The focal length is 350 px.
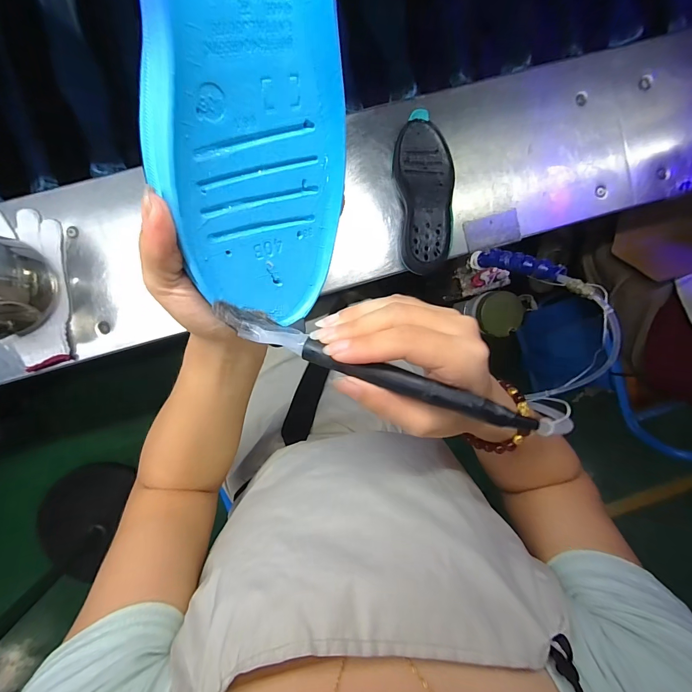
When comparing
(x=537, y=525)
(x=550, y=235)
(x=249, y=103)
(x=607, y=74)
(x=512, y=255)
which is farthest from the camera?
(x=550, y=235)

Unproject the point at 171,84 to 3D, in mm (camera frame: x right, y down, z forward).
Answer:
(-66, -99, 134)

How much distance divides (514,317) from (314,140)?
48.7cm

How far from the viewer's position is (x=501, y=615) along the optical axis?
0.577 ft

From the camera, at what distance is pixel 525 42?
1.901ft

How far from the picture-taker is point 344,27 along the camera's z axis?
1.878 ft

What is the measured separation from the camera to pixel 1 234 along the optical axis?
1.590 feet

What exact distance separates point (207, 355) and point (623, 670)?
0.274 meters

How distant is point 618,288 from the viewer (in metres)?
0.738

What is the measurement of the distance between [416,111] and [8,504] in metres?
1.798

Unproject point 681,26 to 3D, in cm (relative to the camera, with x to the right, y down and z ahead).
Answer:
(55.4, -52.7, 58.1)

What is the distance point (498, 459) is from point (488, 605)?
5.99 inches

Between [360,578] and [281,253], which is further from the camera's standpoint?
[281,253]

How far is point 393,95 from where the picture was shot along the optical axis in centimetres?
57.2

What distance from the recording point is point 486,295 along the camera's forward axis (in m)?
0.591

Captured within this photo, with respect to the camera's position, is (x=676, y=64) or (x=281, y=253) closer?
(x=281, y=253)

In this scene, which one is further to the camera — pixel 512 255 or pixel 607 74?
pixel 607 74

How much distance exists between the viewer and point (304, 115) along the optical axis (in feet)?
0.602

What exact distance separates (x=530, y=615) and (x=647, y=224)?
78.5 centimetres

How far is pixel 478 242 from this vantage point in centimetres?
53.5

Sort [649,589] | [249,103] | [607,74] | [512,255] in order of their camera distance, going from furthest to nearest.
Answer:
1. [607,74]
2. [512,255]
3. [649,589]
4. [249,103]

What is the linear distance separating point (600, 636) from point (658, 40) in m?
0.840

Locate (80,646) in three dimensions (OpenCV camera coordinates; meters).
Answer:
(-0.137, 0.155, 0.182)
